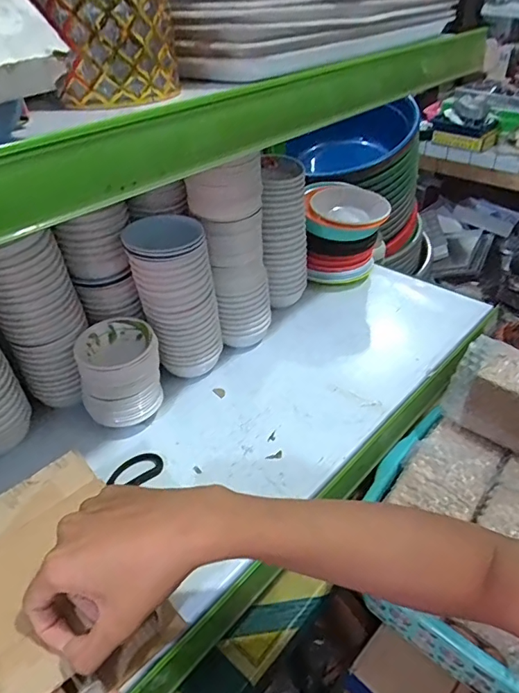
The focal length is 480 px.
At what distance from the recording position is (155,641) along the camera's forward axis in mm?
397

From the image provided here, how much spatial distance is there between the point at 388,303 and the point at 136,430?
430 mm

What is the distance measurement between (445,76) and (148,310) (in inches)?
20.01

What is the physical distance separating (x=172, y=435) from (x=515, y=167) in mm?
1860

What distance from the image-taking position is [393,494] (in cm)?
53.9

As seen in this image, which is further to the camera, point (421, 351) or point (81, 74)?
point (421, 351)

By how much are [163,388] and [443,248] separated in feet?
5.883

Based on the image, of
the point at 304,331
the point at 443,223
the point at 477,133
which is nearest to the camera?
the point at 304,331

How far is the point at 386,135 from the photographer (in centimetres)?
104.1

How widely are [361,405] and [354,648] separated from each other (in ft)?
1.572

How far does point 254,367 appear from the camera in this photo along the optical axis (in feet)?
2.182

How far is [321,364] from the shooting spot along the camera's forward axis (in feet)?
2.253

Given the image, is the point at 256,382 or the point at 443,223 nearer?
the point at 256,382

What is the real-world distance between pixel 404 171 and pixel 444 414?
63.7cm

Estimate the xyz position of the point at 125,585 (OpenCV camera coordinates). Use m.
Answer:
(-0.080, 0.143, 0.290)

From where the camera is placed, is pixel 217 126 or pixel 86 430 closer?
pixel 217 126

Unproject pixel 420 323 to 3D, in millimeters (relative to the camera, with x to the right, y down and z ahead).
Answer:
(241, -35, 726)

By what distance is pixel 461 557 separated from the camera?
335 millimetres

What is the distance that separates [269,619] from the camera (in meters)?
0.534

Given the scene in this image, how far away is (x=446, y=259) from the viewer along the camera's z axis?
1.992 m

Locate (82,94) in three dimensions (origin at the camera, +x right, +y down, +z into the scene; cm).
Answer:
(-12.2, -17.3, 33.3)

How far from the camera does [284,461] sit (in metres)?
0.535

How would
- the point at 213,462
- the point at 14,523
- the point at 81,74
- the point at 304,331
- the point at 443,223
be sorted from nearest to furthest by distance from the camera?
1. the point at 81,74
2. the point at 14,523
3. the point at 213,462
4. the point at 304,331
5. the point at 443,223
